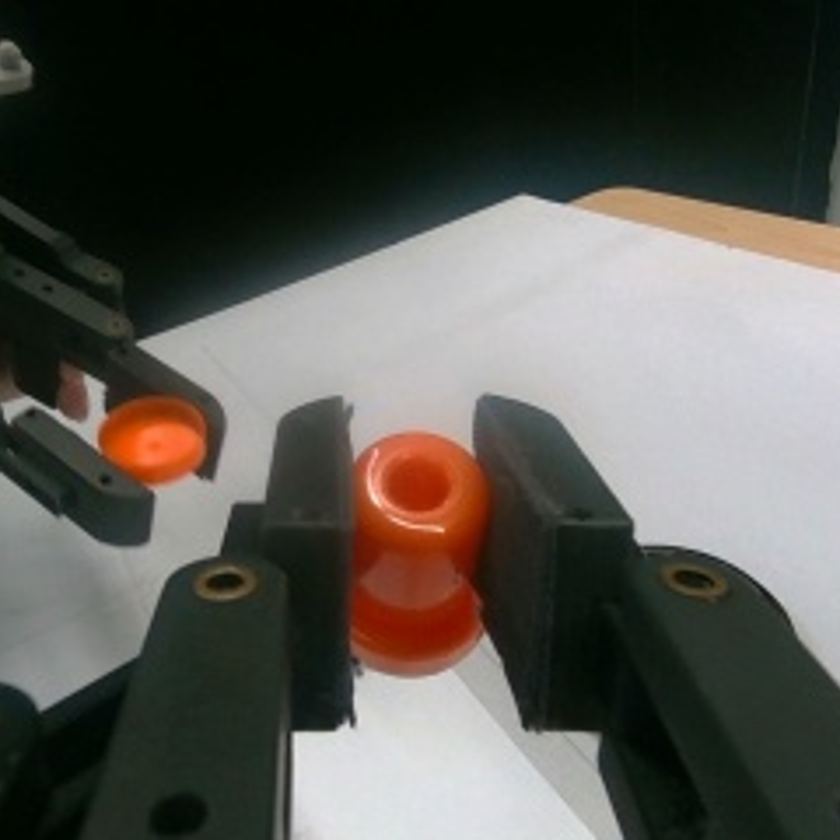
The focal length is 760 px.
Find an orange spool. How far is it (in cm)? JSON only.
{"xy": [421, 481], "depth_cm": 9.6}
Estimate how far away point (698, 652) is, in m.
0.060
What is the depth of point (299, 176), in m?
0.803
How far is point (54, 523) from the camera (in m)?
0.358
